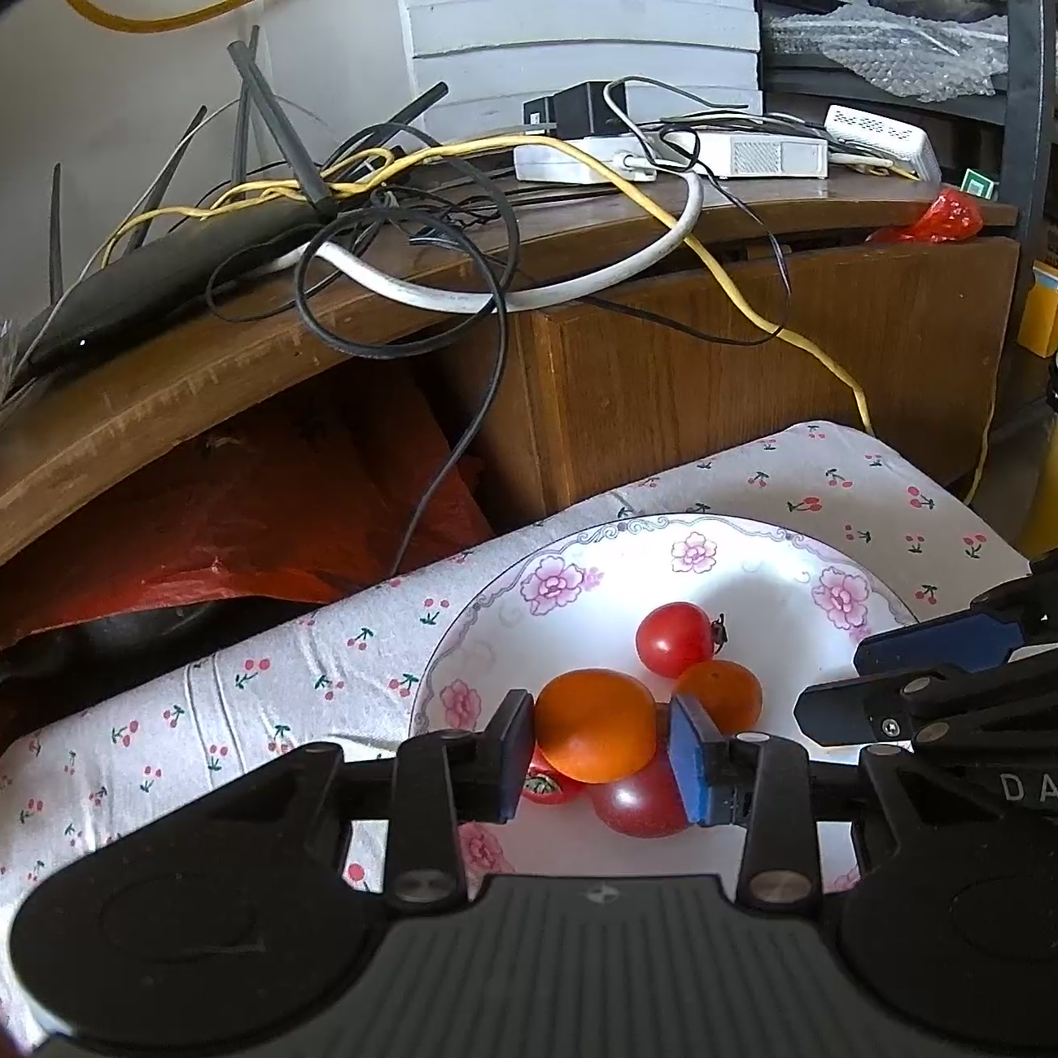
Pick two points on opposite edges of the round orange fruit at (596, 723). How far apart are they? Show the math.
Actual span ≈ 3.0 cm
Edges: (596, 670), (596, 784)
Span in the image = 784 − 670 = 114 px
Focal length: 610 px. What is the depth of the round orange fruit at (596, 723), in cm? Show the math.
Distance = focal length × actual span / span in the image = 610 × 3.0 / 114 = 16.1 cm
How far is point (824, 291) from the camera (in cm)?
30.6
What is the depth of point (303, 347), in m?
0.184
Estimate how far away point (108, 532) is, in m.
0.246
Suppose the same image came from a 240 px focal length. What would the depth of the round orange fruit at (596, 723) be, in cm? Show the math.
Distance = focal length × actual span / span in the image = 240 × 3.0 / 114 = 6.3 cm
